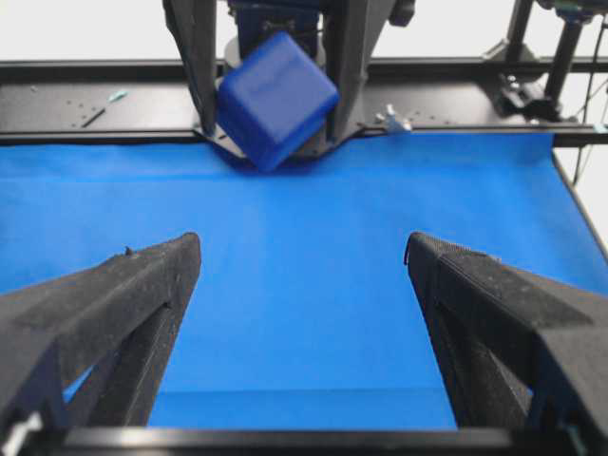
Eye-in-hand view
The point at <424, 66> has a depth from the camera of 799 mm.
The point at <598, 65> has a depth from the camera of 816 mm.
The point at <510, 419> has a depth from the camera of 122 mm.
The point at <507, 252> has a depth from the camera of 569 mm.
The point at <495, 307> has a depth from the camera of 106 mm.
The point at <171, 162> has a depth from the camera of 652 mm.
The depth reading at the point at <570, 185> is 635 mm.
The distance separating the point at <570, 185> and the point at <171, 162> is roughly 424 mm.
